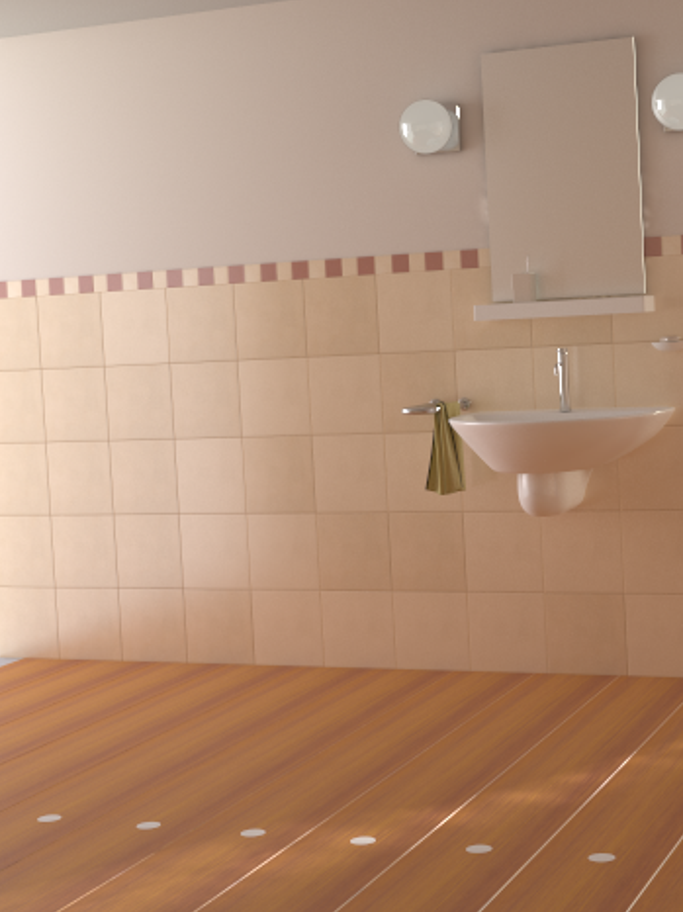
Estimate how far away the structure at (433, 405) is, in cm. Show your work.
Endpoints: (401, 408), (471, 407)
Real span ≈ 22.4 cm
Span in pixels = sqrt((471 - 401)^2 + (408 - 407)^2) = 70 px
Focal length ≈ 1740 px
Distance from the camera = focal length * real span / span in pixels = 1740 * 22.4 / 70 = 556.8 cm
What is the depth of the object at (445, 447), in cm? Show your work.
Endpoints: (446, 402), (437, 493)
Real span ≈ 29.3 cm
Span in pixels = sqrt((446 - 437)^2 + (493 - 402)^2) = 91 px
Distance from the camera = focal length * real span / span in pixels = 1740 * 29.3 / 91 = 560.2 cm
